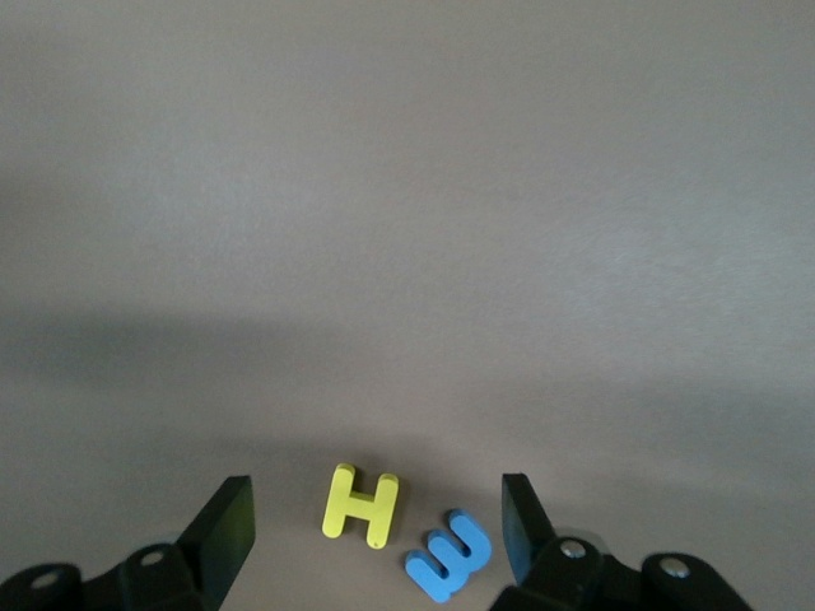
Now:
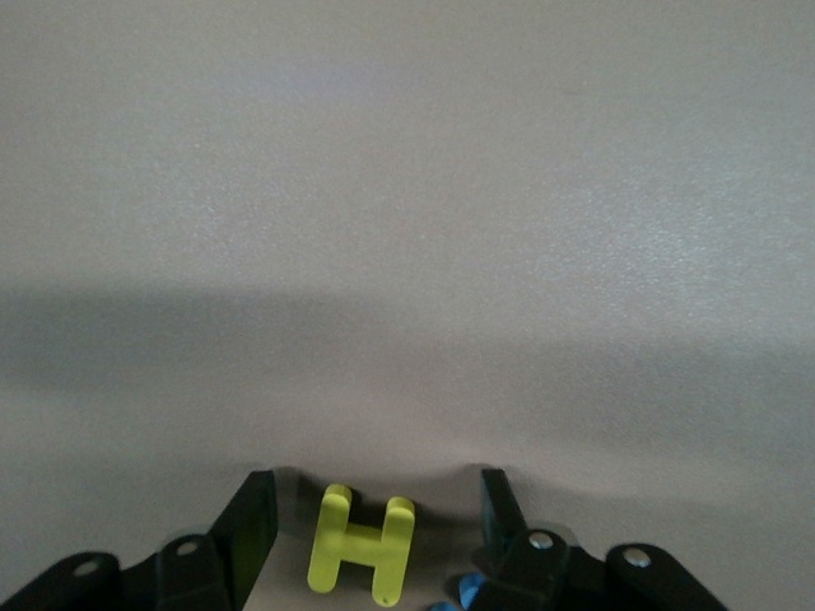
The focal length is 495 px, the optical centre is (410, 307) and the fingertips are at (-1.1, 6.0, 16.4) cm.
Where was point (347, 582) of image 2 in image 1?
[349, 530]
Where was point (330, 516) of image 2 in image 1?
[339, 484]
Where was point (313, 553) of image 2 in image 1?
[327, 508]
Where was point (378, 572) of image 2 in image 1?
[372, 524]
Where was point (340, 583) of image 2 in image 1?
[345, 531]
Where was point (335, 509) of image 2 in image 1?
[343, 479]
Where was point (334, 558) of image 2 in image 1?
[341, 513]
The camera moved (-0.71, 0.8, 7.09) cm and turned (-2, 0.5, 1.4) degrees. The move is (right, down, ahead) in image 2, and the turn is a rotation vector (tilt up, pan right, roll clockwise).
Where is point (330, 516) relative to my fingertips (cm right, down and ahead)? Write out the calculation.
In image 1: (339, 484)
Lens distortion: small
Without the rotation = (339, 484) rotated by (2, -0.5, -1.4) degrees = (340, 467)
Disparity in y = 467 − 516 = -49 px
Pixels from centre = 467 − 307 = 160 px
Depth = (focal length × move down − pixels from centre × move ahead) / disparity = (495 × 0.8 − 160 × 7.09) / (-49) = (396 − 1134.4) / (-49) = -738.4 / (-49) = 15.1 cm
Right of the camera = (x − centre x) × depth / focal length = (330 − 410) × 15.1 / 495 = -2.4 cm
Down from the camera = (y − centre y) × depth / focal length = (516 − 307) × 15.1 / 495 = 6.4 cm
Offset = (right, down, depth) − fingertips = (-2.4, 6.4, 15.1) − (-1.1, 6.0, 16.4) = (-1.3, 0.4, -1.3) cm
Is that point where the fingertips would close? yes
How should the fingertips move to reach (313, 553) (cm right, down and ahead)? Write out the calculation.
In image 1: (327, 508)
Lens distortion: small
Without the rotation = (327, 508) rotated by (2, -0.5, -1.4) degrees = (328, 490)
Disparity in y = 490 − 553 = -63 px
Pixels from centre = 490 − 307 = 183 px
Depth = (focal length × move down − pixels from centre × move ahead) / disparity = (495 × 0.8 − 183 × 7.09) / (-63) = (396 − 1297.47) / (-63) = -901.47 / (-63) = 14.3 cm
Right of the camera = (x − centre x) × depth / focal length = (313 − 410) × 14.3 / 495 = -2.8 cm
Down from the camera = (y − centre y) × depth / focal length = (553 − 307) × 14.3 / 495 = 7.1 cm
Offset = (right, down, depth) − fingertips = (-2.8, 7.1, 14.3) − (-1.1, 6.0, 16.4) = (-1.7, 1.1, -2.1) cm
Is that point where the fingertips would close? yes
